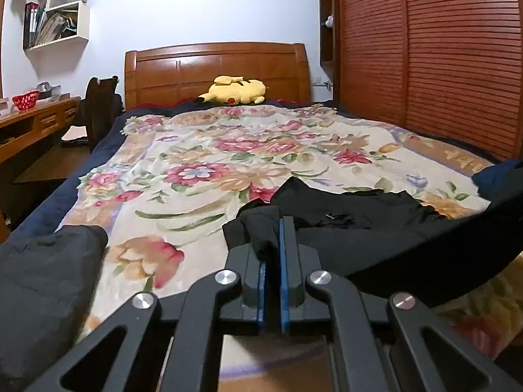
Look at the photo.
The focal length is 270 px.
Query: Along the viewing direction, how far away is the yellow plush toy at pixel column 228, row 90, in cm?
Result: Approximately 175.7 cm
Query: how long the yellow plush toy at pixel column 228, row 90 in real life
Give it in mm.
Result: Approximately 384 mm
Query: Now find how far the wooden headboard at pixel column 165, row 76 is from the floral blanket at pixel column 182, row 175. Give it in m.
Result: Approximately 1.298 m
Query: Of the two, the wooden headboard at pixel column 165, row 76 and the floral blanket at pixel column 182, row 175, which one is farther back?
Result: The wooden headboard
